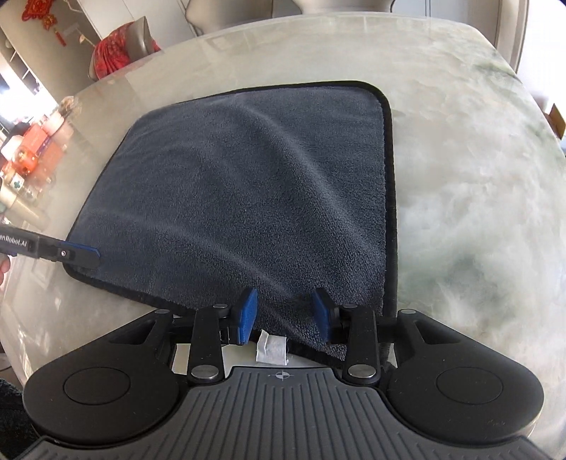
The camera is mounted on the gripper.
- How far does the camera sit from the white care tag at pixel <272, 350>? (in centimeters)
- Roughly 15.5 centimeters from the viewpoint.
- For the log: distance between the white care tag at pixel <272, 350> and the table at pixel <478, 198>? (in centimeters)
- Close to 19.7 centimeters.
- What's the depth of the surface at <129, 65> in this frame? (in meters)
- 0.641 meters, roughly.
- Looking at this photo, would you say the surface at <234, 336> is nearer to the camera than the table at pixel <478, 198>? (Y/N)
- Y.
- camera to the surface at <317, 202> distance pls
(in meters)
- I'd estimate 0.201 meters.
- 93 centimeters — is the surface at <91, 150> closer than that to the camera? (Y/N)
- Y.
